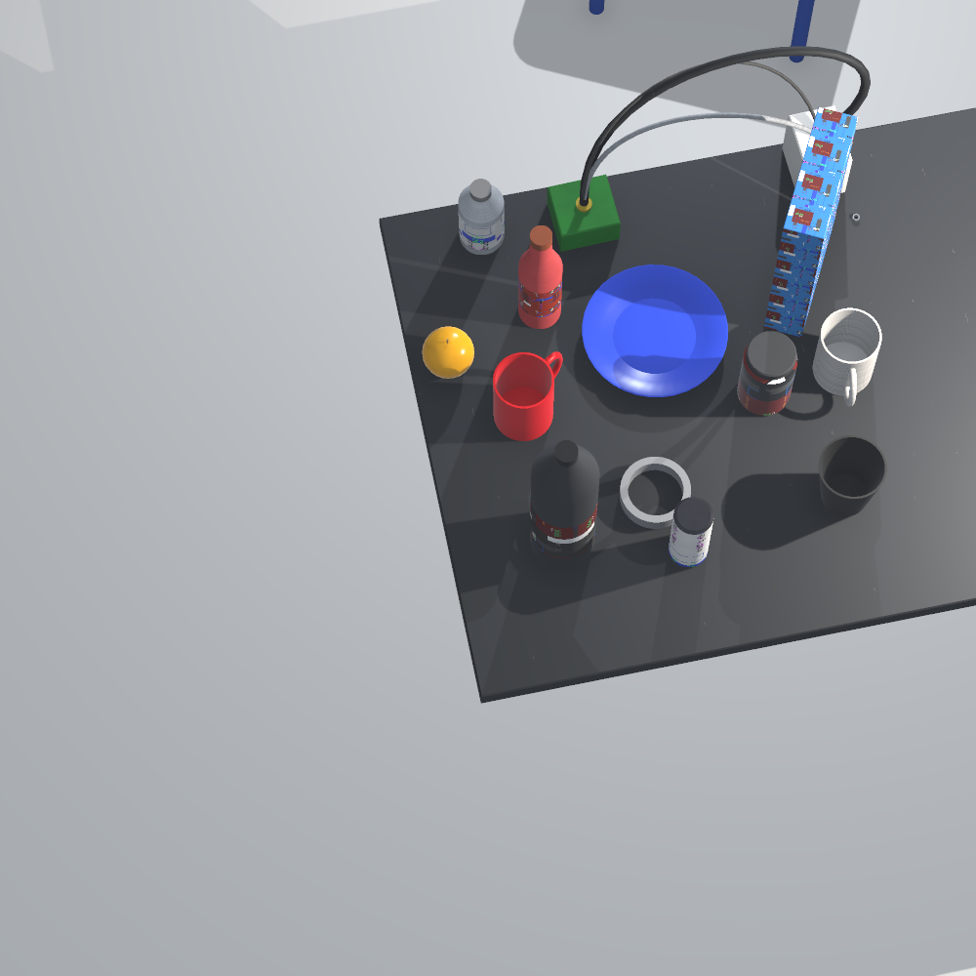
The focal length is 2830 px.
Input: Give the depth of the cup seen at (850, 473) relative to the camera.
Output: Roughly 3.86 metres.
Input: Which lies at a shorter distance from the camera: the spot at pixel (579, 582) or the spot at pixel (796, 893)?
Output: The spot at pixel (579, 582).
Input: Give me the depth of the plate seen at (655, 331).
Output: Roughly 3.95 metres.
